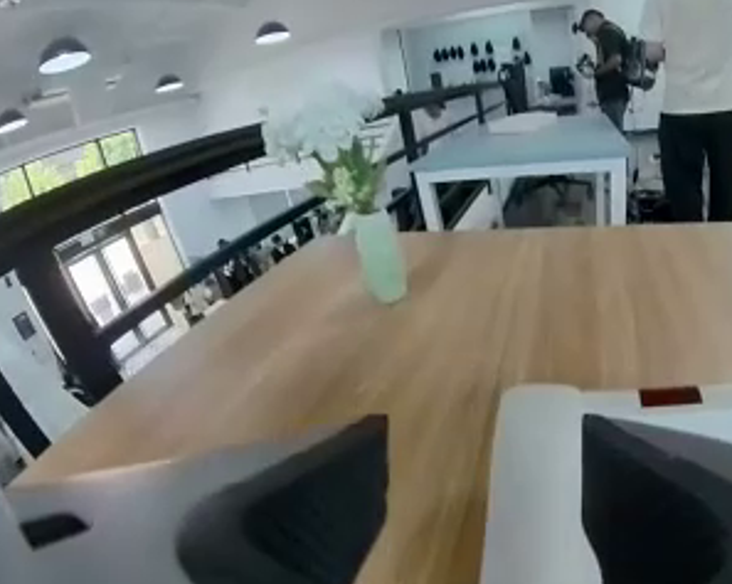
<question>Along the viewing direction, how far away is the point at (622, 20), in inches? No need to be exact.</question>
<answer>Estimated at 136 in.</answer>
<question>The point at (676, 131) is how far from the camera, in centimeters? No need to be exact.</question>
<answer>Close to 115 cm.</answer>
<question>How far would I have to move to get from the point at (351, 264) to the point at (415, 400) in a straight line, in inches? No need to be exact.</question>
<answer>That's roughly 14 in.</answer>
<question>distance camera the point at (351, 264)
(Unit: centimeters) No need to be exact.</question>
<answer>Looks like 68 cm.</answer>
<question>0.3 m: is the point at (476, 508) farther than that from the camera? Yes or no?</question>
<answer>No.</answer>
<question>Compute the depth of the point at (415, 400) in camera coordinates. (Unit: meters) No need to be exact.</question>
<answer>The depth is 0.35 m.</answer>
